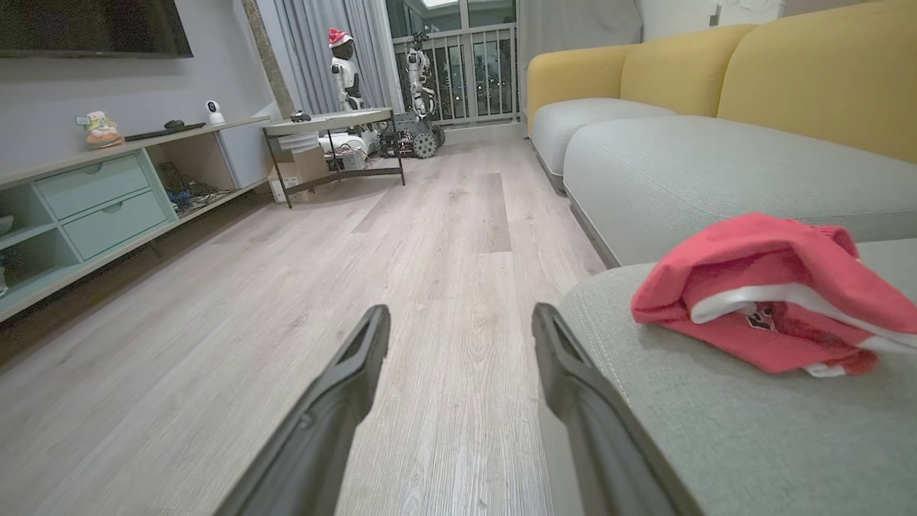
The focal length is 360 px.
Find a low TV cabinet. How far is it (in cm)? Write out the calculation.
Pixel: (92, 200)
Opposite edges: (98, 150), (147, 242)
Apparent size = sqrt((147 - 98)^2 + (242 - 150)^2) = 104 px
Actual size: about 38.2 cm
Distance = focal length * actual size / apparent size = 360 * 38.2 / 104 = 132.2 cm
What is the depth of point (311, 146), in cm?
232.5
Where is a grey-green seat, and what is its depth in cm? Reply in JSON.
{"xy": [716, 423], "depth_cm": 25.2}
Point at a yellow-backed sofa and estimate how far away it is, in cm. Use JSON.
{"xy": [716, 79], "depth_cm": 150.1}
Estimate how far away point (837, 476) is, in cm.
20.3
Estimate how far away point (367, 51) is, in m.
3.353
